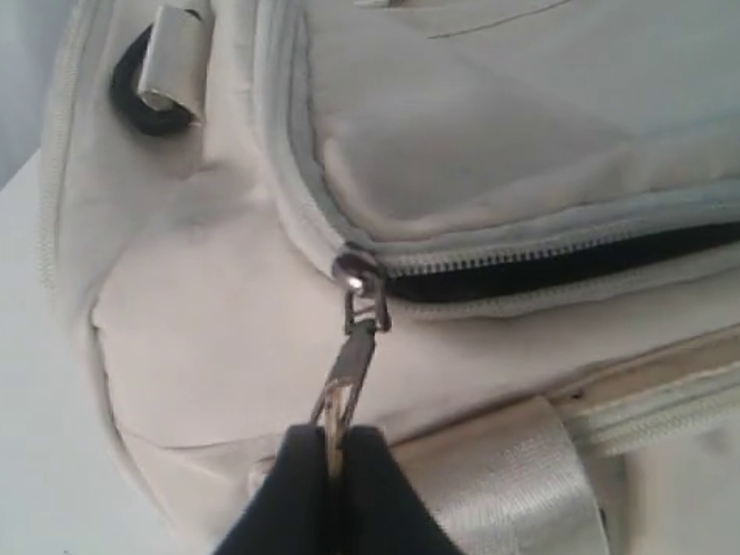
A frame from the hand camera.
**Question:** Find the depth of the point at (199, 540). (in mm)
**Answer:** 211 mm

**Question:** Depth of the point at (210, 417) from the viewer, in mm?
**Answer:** 186 mm

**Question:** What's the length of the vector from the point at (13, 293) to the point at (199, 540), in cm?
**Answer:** 33.5 cm

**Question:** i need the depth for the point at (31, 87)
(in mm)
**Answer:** 598 mm

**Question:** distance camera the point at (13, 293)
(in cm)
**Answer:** 48.4 cm

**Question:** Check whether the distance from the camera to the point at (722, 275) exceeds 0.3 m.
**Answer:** No

